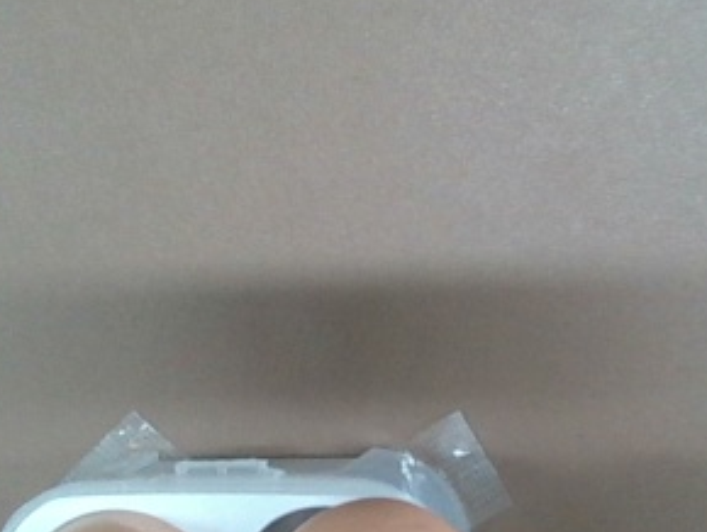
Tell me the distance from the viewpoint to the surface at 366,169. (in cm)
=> approximately 21.8 cm
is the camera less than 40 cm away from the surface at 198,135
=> yes
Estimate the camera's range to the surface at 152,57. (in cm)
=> approximately 22.6 cm
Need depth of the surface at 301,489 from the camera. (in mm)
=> approximately 186 mm
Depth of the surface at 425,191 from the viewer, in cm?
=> approximately 21.6 cm
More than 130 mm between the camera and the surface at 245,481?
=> yes
